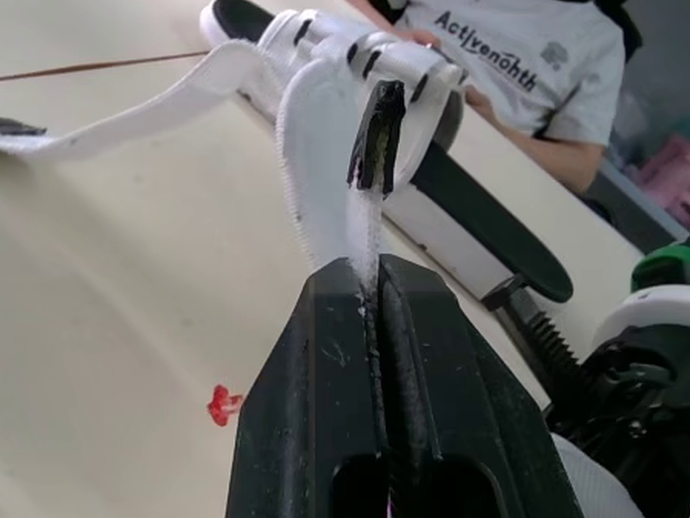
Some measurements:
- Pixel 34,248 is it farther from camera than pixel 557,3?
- no
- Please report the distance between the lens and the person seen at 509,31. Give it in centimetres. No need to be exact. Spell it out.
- one hundred nine centimetres
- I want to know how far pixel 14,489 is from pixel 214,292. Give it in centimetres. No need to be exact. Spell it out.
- nine centimetres
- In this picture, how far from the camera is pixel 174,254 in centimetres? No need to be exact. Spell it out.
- twenty-one centimetres
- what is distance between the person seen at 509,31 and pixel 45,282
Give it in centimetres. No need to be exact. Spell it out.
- one hundred eight centimetres
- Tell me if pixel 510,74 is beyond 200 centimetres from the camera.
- no
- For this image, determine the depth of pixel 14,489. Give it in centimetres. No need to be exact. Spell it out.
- thirteen centimetres
